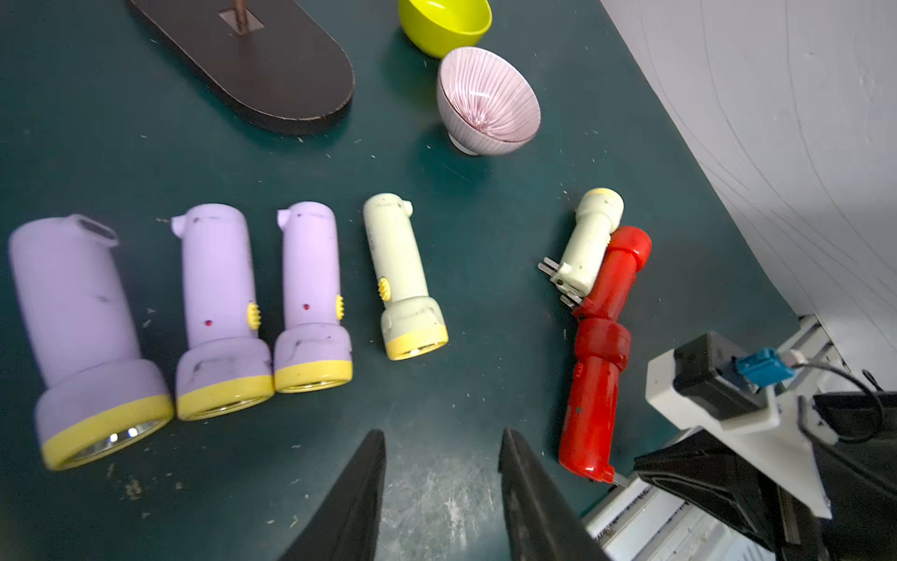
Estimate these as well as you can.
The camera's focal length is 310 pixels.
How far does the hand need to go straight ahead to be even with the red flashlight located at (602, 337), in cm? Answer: 16.5
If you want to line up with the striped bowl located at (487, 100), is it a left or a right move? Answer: right
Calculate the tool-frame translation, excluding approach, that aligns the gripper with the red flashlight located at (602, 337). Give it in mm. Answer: right by 144, then down by 90
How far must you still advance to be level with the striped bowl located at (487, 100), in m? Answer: 0.332
